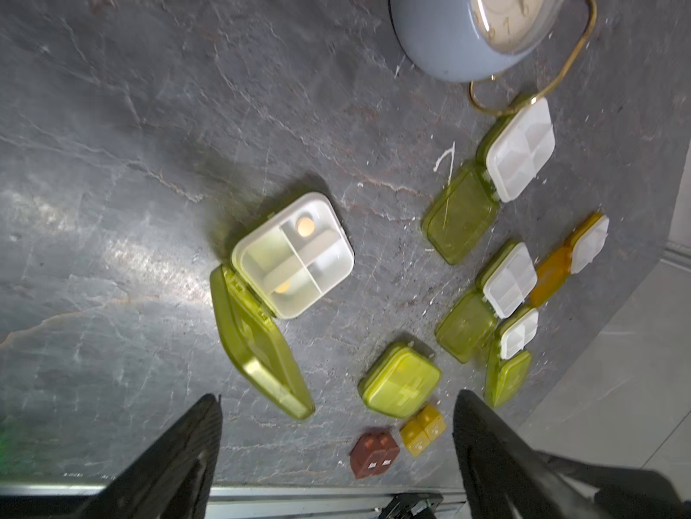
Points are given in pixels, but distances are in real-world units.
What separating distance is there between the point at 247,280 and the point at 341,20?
0.141m

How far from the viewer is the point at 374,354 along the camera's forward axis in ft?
0.964

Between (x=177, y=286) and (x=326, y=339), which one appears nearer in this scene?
(x=177, y=286)

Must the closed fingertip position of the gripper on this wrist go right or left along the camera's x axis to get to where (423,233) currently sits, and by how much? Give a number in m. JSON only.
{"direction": "right", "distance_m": 0.068}

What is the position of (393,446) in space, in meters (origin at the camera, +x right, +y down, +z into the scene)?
(0.058, 0.213, 0.364)

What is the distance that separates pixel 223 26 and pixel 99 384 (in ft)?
0.636

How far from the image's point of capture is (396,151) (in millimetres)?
201

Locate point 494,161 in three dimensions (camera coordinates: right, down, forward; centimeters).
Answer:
(11.9, -7.4, 23.4)

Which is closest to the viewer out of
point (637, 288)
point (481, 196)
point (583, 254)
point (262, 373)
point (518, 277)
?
point (262, 373)

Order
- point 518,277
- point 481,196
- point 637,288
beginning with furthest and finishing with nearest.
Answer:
point 637,288 → point 518,277 → point 481,196

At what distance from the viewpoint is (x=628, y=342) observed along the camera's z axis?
73.3 cm

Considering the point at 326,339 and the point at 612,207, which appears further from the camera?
the point at 612,207

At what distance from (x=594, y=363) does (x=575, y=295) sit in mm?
368

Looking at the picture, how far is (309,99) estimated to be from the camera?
0.157 m

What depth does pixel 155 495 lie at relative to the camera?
0.063 m

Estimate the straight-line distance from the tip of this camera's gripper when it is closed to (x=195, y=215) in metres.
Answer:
0.119

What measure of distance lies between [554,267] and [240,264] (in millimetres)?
424

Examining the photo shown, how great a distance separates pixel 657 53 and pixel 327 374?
465 millimetres

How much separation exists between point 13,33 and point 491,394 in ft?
1.924

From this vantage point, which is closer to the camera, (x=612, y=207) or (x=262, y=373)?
(x=262, y=373)

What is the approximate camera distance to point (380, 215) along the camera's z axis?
0.219 meters

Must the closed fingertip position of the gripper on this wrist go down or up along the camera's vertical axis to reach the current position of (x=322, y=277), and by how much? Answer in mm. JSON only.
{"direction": "up", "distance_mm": 36}

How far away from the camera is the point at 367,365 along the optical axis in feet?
0.969

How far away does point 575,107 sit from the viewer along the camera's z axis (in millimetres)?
281

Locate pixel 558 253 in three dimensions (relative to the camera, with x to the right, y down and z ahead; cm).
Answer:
(28.6, -0.8, 39.9)

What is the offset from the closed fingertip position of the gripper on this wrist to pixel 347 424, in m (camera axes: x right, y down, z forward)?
(0.005, 0.122, 0.229)

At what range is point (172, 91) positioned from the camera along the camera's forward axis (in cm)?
12.6
